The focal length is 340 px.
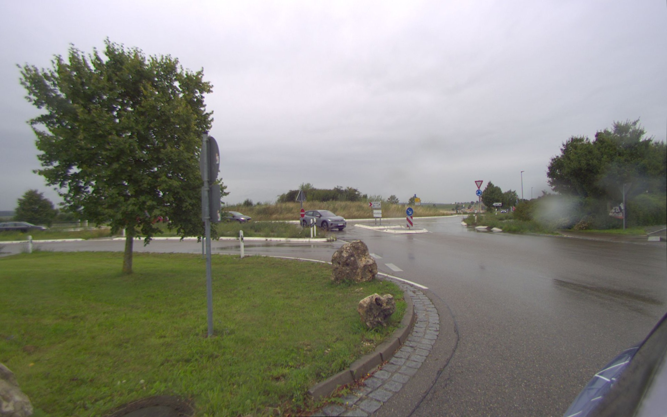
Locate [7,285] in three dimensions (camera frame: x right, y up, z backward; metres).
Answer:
(-6.32, -1.53, -6.79)

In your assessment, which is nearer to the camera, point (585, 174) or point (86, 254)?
point (86, 254)

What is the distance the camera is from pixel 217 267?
1122 cm

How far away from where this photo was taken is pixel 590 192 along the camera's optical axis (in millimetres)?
22231

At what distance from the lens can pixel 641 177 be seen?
1926 centimetres

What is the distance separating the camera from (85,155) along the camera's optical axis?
7.52 metres

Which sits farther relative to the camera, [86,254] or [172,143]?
[86,254]

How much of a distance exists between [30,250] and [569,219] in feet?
114

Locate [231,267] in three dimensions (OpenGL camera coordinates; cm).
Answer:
(-317, -196, -1127)

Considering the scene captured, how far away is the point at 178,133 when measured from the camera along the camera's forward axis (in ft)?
27.2

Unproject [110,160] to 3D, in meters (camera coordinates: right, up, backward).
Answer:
(-4.91, 0.96, -7.74)

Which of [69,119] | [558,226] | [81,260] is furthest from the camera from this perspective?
[558,226]

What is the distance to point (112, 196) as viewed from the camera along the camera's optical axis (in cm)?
746

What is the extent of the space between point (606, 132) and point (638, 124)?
1626 millimetres

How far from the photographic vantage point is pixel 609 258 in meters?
9.84

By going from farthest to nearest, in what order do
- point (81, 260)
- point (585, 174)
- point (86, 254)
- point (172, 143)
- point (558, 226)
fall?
1. point (558, 226)
2. point (585, 174)
3. point (86, 254)
4. point (81, 260)
5. point (172, 143)

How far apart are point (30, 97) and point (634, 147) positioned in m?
27.4

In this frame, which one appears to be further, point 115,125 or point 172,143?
point 172,143

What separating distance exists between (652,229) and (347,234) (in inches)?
688

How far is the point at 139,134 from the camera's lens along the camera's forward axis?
8195 mm

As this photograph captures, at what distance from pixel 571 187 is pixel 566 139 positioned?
152 inches

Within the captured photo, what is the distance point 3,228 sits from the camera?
103 feet

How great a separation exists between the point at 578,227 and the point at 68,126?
2706cm
